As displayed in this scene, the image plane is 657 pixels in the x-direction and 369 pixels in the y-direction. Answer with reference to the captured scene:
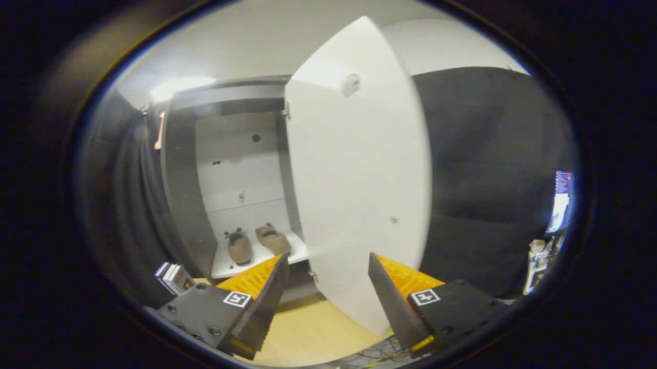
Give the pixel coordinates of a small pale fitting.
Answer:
[351, 84]

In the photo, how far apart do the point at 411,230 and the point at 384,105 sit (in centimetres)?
18.9

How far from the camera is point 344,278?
0.365 metres

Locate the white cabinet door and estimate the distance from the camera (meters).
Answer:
[359,179], 0.257 meters

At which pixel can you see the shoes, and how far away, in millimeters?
(276, 243), 516 millimeters

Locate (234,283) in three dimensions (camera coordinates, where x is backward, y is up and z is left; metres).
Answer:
(-0.082, -0.071, 0.067)

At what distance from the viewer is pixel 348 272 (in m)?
0.346

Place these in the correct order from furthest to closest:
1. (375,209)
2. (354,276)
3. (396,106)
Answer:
(354,276), (375,209), (396,106)

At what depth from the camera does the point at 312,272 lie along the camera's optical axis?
0.535 m

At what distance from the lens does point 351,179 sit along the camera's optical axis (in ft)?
0.897

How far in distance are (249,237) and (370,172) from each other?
68.3cm

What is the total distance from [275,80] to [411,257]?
2.211 ft

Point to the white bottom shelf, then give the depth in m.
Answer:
(223, 266), 0.424 m

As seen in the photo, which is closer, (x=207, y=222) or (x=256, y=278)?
(x=256, y=278)

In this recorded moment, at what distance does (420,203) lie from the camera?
0.178 m

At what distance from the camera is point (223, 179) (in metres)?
0.603

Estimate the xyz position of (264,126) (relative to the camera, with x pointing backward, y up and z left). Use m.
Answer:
(-0.658, 0.331, 0.309)

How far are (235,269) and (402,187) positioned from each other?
0.547m

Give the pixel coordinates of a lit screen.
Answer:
[561, 202]

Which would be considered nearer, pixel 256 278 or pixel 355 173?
pixel 256 278

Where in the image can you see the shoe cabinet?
[179, 169]

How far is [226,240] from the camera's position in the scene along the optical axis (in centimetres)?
62.6

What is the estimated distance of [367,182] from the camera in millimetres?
244
